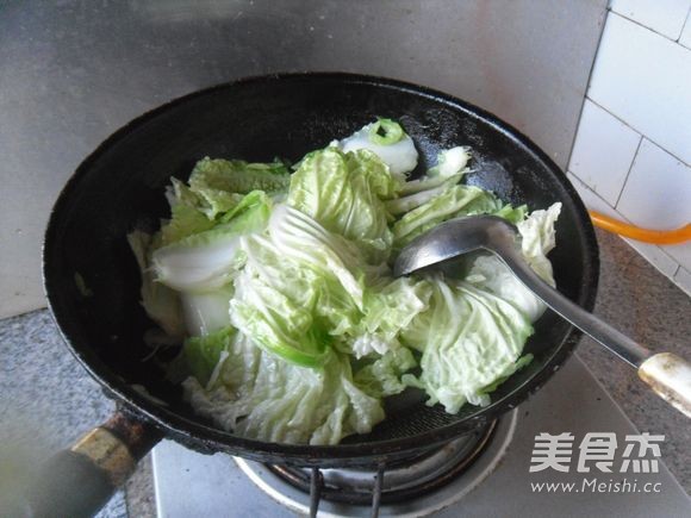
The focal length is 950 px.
[request] Distance, the wok rim at pixel (310,453) to the spot at (192,80)?
[reply] 13.8 inches
[request] Need the closer of the spot at (589,418) and the wok rim to the camera.
[reply] the wok rim
[request] Is the spot at (192,80) more distant from the camera than 20 inches?
[reply] yes
[request] Depth reading at the spot at (385,428)?
[reply] 23.4 inches
[request] What distance separates the spot at (385,428) from the spot at (251,320)?
[reply] 4.3 inches
[request] So how far away from us is the spot at (251,320) in this picture?
[reply] 22.7 inches
